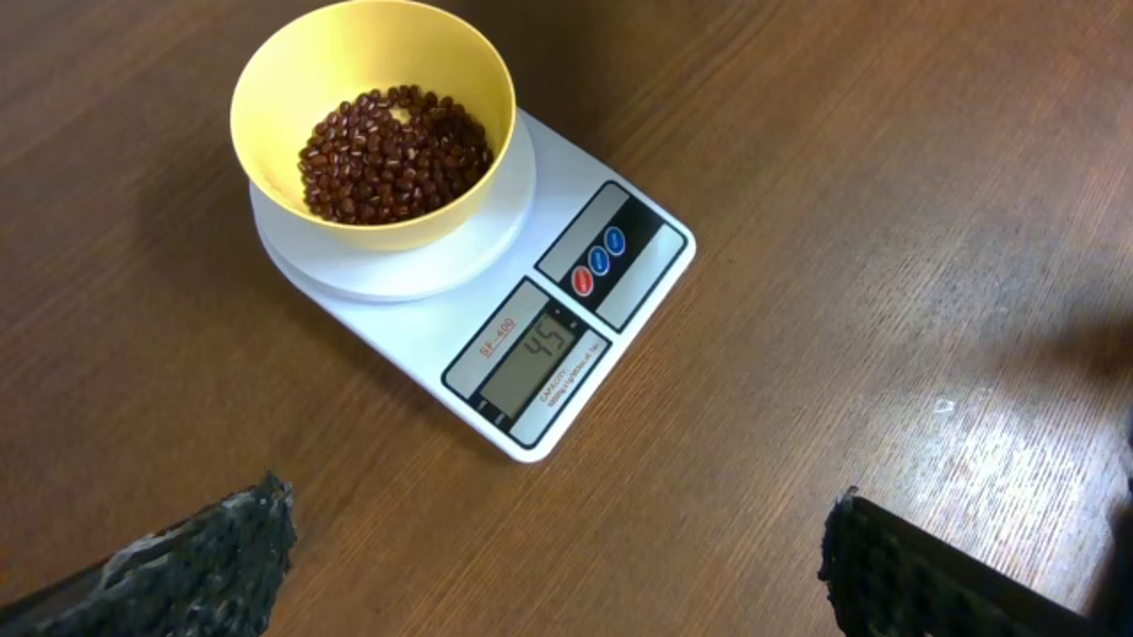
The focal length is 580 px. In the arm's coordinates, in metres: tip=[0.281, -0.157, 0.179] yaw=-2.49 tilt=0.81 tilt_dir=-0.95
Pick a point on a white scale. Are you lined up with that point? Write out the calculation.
White scale: at (505, 310)
Going straight down, the gripper lands at: (552, 529)
Offset right in the picture: about -0.025 m
Offset up in the picture: about 0.102 m
Picture right, in the arm's axes = (cos(yaw), sin(yaw)) = (cos(-2.49), sin(-2.49)) = (-0.795, -0.606)
Picture up, in the arm's axes = (-sin(yaw), cos(yaw)) = (0.606, -0.795)
Move = offset right * picture right + offset up * picture up = -0.025 * (-0.795, -0.606) + 0.102 * (0.606, -0.795) = (0.082, -0.066) m
Target = tip + move = (0.281, -0.157) + (0.082, -0.066) = (0.363, -0.223) m
Distance to move = sqrt(0.082^2 + (-0.066)^2) = 0.105 m
Lined up (within 0.02 m)? 0.105 >= 0.02, so no
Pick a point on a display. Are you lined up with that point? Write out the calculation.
Display: at (540, 351)
Going straight down, the gripper lands at: (552, 529)
Offset right in the picture: about -0.008 m
Offset up in the picture: about 0.082 m
Picture right, in the arm's axes = (cos(yaw), sin(yaw)) = (cos(-2.49), sin(-2.49)) = (-0.795, -0.606)
Picture up, in the arm's axes = (-sin(yaw), cos(yaw)) = (0.606, -0.795)
Move = offset right * picture right + offset up * picture up = -0.008 * (-0.795, -0.606) + 0.082 * (0.606, -0.795) = (0.056, -0.060) m
Target = tip + move = (0.281, -0.157) + (0.056, -0.060) = (0.337, -0.217) m
Distance to move = sqrt(0.056^2 + (-0.060)^2) = 0.082 m
Lined up (within 0.02 m)? 0.082 >= 0.02, so no
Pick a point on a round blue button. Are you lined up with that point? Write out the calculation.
Round blue button: at (615, 239)
Going straight down, the gripper lands at: (552, 529)
Offset right in the picture: about 0.031 m
Offset up in the picture: about 0.144 m
Picture right, in the arm's axes = (cos(yaw), sin(yaw)) = (cos(-2.49), sin(-2.49)) = (-0.795, -0.606)
Picture up, in the arm's axes = (-sin(yaw), cos(yaw)) = (0.606, -0.795)
Move = offset right * picture right + offset up * picture up = 0.031 * (-0.795, -0.606) + 0.144 * (0.606, -0.795) = (0.063, -0.133) m
Target = tip + move = (0.281, -0.157) + (0.063, -0.133) = (0.344, -0.290) m
Distance to move = sqrt(0.063^2 + (-0.133)^2) = 0.147 m
Lined up (within 0.02 m)? 0.147 >= 0.02, so no
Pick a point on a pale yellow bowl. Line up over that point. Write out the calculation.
Pale yellow bowl: at (363, 45)
Going straight down, the gripper lands at: (552, 529)
Offset right in the picture: about -0.096 m
Offset up in the picture: about 0.220 m
Picture right, in the arm's axes = (cos(yaw), sin(yaw)) = (cos(-2.49), sin(-2.49)) = (-0.795, -0.606)
Picture up, in the arm's axes = (-sin(yaw), cos(yaw)) = (0.606, -0.795)
Move = offset right * picture right + offset up * picture up = -0.096 * (-0.795, -0.606) + 0.220 * (0.606, -0.795) = (0.210, -0.117) m
Target = tip + move = (0.281, -0.157) + (0.210, -0.117) = (0.491, -0.274) m
Distance to move = sqrt(0.210^2 + (-0.117)^2) = 0.240 m
Lined up before moving (within 0.02 m)? 0.240 >= 0.02, so no
